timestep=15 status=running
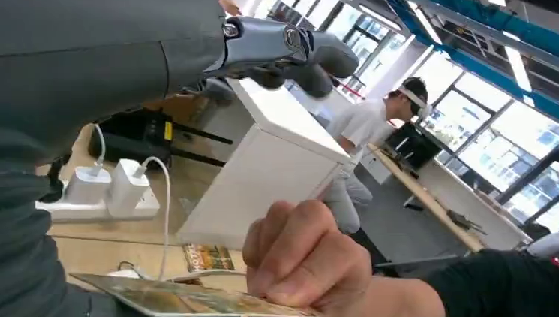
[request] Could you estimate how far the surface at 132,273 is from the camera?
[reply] 40.5cm.
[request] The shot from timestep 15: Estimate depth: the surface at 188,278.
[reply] 45.6cm.
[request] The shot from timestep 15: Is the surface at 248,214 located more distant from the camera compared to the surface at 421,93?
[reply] Nope.
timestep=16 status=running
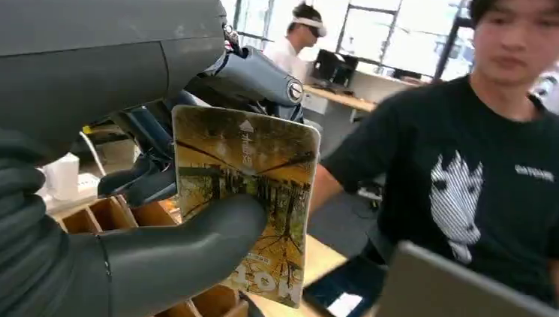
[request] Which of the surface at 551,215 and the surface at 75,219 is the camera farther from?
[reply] The surface at 551,215.
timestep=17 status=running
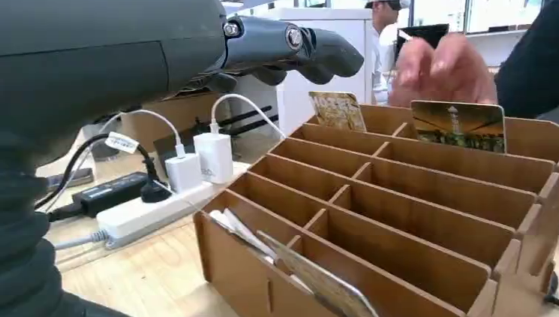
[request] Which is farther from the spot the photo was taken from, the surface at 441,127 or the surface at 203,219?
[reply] The surface at 203,219.
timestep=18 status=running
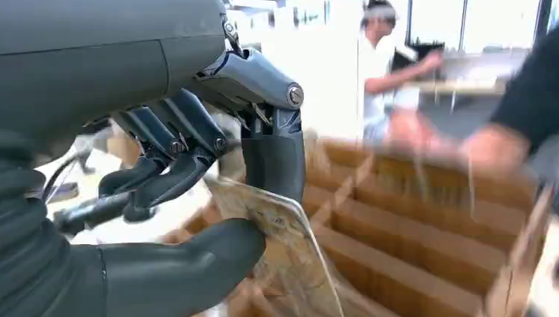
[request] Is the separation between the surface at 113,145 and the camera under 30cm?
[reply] Nope.
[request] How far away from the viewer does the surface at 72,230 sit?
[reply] 41.6cm.
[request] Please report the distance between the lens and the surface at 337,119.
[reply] 53.2cm.
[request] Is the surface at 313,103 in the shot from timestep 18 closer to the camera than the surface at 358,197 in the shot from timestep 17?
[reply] Nope.
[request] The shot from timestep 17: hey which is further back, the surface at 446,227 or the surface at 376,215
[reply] The surface at 376,215.
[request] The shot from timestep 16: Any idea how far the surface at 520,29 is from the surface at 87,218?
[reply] 62.7cm.
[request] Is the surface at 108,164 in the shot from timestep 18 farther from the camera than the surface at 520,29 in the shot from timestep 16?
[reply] Nope.
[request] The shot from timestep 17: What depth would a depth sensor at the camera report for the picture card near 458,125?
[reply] 20.1cm.
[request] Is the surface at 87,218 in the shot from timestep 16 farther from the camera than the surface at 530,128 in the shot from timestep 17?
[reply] Yep.
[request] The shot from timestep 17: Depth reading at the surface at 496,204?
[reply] 18.0cm.
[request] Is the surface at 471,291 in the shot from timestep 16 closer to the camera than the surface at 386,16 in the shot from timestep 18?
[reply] Yep.
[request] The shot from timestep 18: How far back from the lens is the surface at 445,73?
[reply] 290.0cm.
